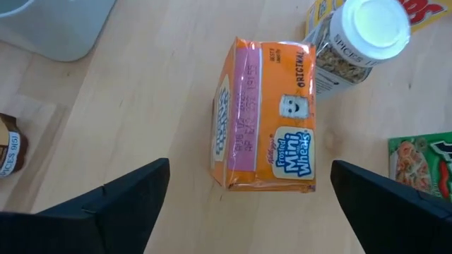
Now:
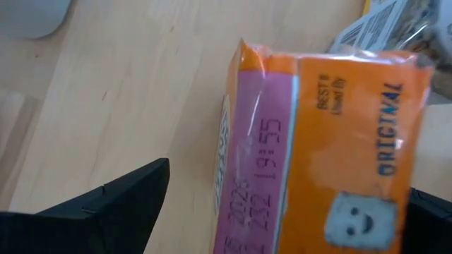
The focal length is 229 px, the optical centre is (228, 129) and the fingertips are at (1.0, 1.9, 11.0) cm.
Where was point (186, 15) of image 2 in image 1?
[183, 43]
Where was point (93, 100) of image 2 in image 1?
[111, 107]
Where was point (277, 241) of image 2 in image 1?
[259, 115]
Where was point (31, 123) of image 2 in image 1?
[59, 126]
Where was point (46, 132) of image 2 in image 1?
[72, 134]
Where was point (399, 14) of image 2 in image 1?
[316, 36]
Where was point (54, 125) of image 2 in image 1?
[79, 127]
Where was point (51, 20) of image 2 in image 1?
[82, 46]
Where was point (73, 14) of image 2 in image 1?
[99, 43]
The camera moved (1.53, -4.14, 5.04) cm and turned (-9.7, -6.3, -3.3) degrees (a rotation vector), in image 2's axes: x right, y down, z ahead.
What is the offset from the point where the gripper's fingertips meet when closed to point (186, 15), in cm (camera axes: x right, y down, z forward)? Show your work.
Same point in image 1: (183, 43)
Lens distortion: small
Without the rotation = (183, 43) rotated by (9.7, 6.3, 3.3) degrees = (213, -5)
Disparity in x = 213 - 186 = 27 px
Pixels from centre = 213 - 228 = -15 px
Depth = (focal length * move right - pixels from centre * move ahead) / disparity = (229 * 1.53 - (-15) * 5.04) / 27 = (350.37 - (-75.6)) / 27 = 425.97 / 27 = 15.8 cm
Right of the camera = (x - centre x) * depth / focal length = (186 - 228) * 15.8 / 229 = -2.9 cm
Down from the camera = (y - centre y) * depth / focal length = (15 - 129) * 15.8 / 229 = -7.9 cm
From the fingertips = (right, down, depth) - fingertips = (-2.9, -7.9, 15.8) - (1.0, 1.9, 11.0) = (-3.9, -9.8, 4.8) cm
Between the fingers? no
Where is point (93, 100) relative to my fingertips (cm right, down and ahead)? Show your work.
Same point in image 1: (111, 107)
Lens distortion: small
Without the rotation = (111, 107) rotated by (9.7, 6.3, 3.3) degrees = (141, 63)
Disparity in x = 141 - 93 = 48 px
Pixels from centre = 141 - 228 = -87 px
Depth = (focal length * move right - pixels from centre * move ahead) / disparity = (229 * 1.53 - (-87) * 5.04) / 48 = (350.37 - (-438.48)) / 48 = 788.85 / 48 = 16.4 cm
Right of the camera = (x - centre x) * depth / focal length = (93 - 228) * 16.4 / 229 = -9.7 cm
Down from the camera = (y - centre y) * depth / focal length = (100 - 129) * 16.4 / 229 = -2.1 cm
From the fingertips = (right, down, depth) - fingertips = (-9.7, -2.1, 16.4) - (1.0, 1.9, 11.0) = (-10.7, -4.0, 5.4) cm
Between the fingers? no
